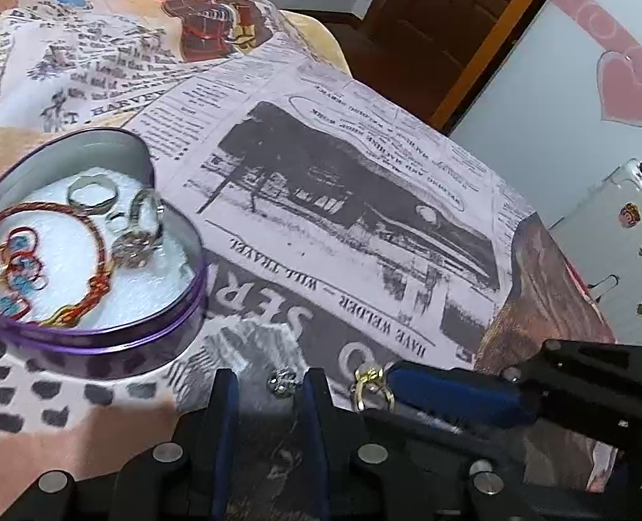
Point x=90, y=359 is at a depth of one hundred one millimetres.
Between point x=24, y=269 and point x=56, y=95, the more distant from the lens is point x=56, y=95.
Along the camera's viewing axis, point x=16, y=207 is one hundred fourteen millimetres out.
In the real scene, point x=33, y=120 and point x=283, y=305 are separated by one hundred sixty-seven millimetres, point to point.
The Euclidean distance from point x=293, y=290 to point x=56, y=95 measures one hundred seventy-five millimetres.
From the look of it, point x=293, y=290 is one hundred fifty-four millimetres from the camera.
